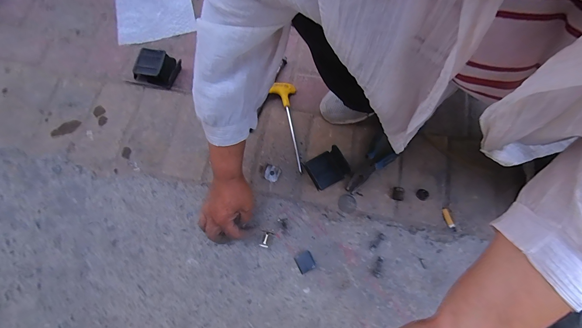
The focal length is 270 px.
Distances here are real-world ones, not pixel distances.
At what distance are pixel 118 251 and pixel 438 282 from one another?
620 millimetres

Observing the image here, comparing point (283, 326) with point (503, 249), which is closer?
point (503, 249)

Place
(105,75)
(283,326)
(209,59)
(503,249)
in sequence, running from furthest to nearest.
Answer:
1. (105,75)
2. (283,326)
3. (209,59)
4. (503,249)

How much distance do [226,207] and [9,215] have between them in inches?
18.98

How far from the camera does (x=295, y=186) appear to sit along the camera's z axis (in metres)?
0.566

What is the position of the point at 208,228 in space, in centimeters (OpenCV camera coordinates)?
(-14.8, 11.4, 48.0)

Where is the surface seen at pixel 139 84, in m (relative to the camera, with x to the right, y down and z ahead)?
(-0.362, -0.190, 0.642)

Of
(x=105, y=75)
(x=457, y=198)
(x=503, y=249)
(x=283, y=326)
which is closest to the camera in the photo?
(x=503, y=249)

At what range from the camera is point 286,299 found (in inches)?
20.11

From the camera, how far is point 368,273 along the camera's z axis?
0.515 m

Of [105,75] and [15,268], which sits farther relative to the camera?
[105,75]

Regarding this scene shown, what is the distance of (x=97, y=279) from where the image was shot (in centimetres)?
52.0

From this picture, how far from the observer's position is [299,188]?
565 mm

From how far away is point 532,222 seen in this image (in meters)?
0.237

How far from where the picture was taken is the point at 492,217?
543mm

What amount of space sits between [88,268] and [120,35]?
54.4 centimetres

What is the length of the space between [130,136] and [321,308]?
54.4 centimetres

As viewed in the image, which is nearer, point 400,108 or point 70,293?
point 400,108

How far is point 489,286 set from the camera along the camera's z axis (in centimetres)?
24.9

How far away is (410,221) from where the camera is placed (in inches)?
21.88

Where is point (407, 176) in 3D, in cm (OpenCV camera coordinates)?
(24.9, 2.7, 57.8)

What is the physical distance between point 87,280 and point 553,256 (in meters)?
0.693

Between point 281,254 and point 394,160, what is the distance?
1.013 ft
